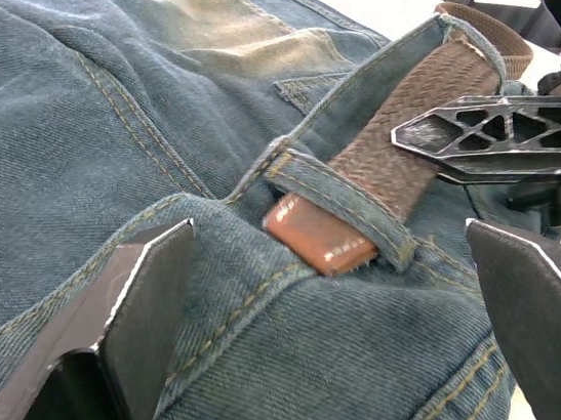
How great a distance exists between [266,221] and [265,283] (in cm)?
3.0

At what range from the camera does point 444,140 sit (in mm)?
136

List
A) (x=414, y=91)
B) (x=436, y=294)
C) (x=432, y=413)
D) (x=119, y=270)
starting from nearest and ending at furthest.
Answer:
(x=119, y=270), (x=432, y=413), (x=436, y=294), (x=414, y=91)

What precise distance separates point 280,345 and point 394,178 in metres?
0.072

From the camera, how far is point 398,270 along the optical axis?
12.9 cm

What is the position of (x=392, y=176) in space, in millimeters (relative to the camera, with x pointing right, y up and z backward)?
(39, 12, -140)

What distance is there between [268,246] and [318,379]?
0.126ft

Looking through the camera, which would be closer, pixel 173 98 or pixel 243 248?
pixel 243 248

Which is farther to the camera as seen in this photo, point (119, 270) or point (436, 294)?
point (436, 294)

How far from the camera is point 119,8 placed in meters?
0.224

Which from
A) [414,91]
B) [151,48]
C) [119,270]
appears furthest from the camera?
[151,48]

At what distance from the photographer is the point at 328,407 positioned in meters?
0.093

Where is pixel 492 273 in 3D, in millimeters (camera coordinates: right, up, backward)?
(47, -14, -87)

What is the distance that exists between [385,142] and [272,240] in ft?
0.195

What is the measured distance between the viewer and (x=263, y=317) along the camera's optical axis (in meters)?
0.102

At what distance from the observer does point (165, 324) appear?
0.080 meters

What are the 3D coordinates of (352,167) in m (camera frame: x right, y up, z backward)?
(0.026, 0.015, -0.143)

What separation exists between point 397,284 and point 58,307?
0.096 m

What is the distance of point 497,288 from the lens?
0.084 metres

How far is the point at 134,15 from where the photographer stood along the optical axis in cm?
23.3

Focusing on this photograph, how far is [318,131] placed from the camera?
0.545 ft

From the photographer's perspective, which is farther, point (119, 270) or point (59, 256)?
point (59, 256)

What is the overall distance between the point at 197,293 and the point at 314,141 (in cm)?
8.4
